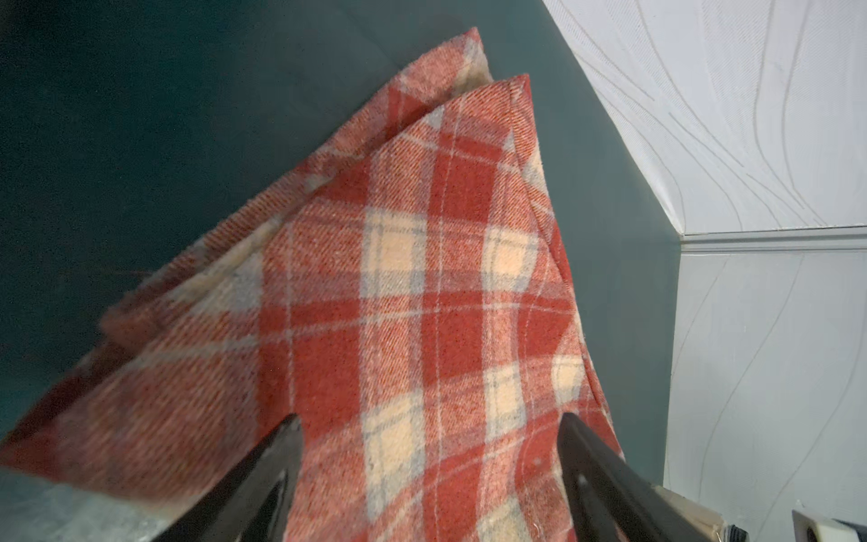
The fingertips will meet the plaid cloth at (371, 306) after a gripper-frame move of 27 mm to the left, 1 mm up and 66 mm forward.
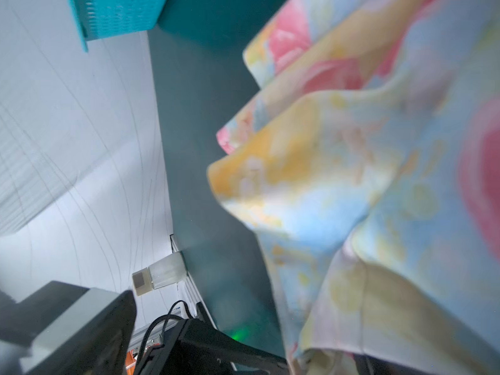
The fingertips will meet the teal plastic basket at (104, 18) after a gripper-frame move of 162 mm to the left, 140 mm up and 258 mm forward.
